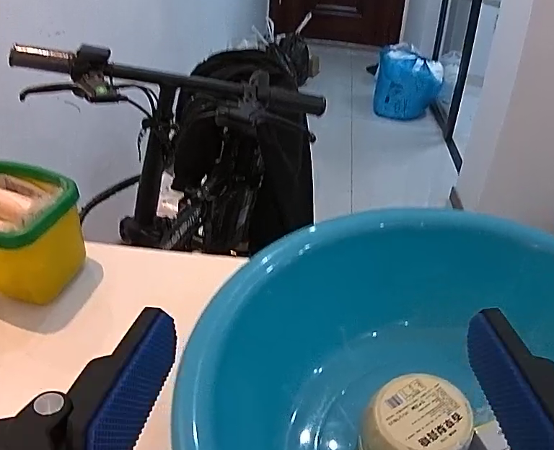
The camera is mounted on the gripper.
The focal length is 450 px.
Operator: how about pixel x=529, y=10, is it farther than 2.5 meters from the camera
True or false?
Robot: False.
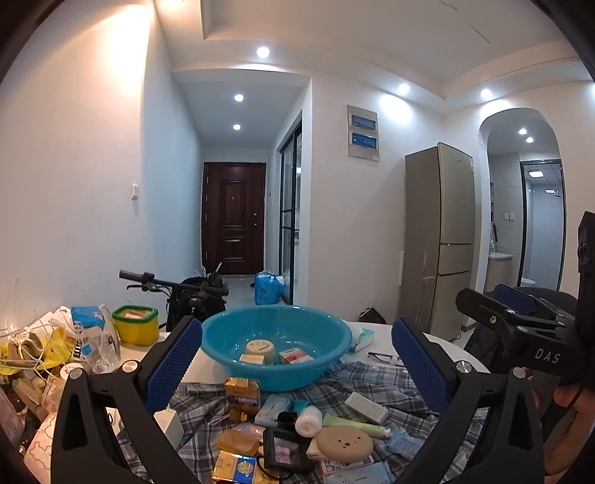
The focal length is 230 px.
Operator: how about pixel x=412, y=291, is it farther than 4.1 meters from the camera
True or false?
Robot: False.
